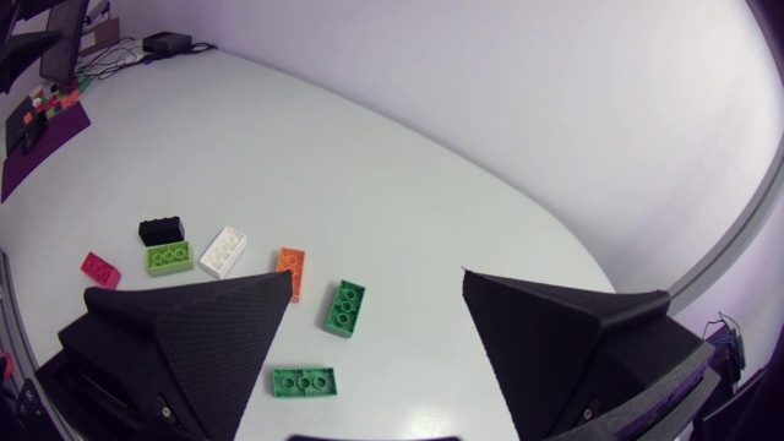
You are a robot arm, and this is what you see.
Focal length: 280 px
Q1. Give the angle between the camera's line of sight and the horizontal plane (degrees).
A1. 46

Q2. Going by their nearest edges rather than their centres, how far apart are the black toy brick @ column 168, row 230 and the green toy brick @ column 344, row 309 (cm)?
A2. 20.8

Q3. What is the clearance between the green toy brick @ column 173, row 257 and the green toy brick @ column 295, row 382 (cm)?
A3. 15.7

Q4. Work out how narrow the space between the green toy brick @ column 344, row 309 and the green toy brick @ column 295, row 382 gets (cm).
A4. 4.1

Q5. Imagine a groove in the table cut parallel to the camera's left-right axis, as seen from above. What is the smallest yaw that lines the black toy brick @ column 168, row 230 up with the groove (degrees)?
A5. 25

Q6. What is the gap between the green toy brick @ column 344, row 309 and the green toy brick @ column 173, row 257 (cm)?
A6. 17.4

